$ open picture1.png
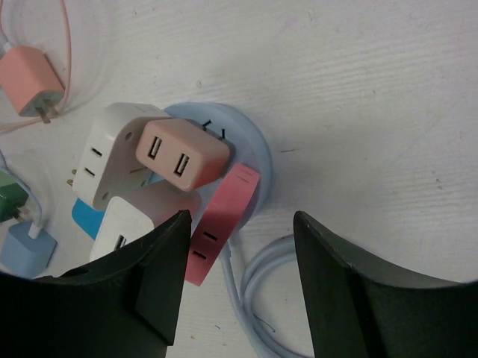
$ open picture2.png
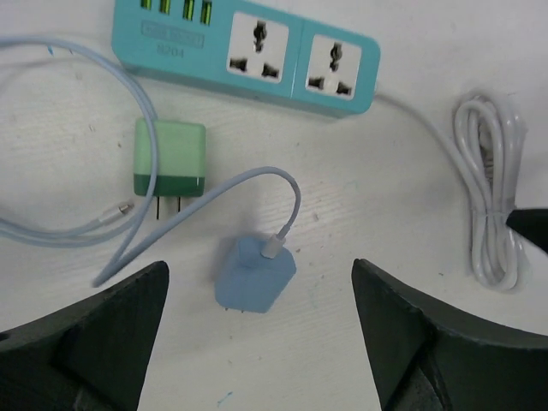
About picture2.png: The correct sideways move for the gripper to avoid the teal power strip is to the right.
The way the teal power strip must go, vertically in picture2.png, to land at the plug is down.
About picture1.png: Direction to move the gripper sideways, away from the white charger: right.
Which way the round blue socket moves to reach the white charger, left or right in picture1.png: left.
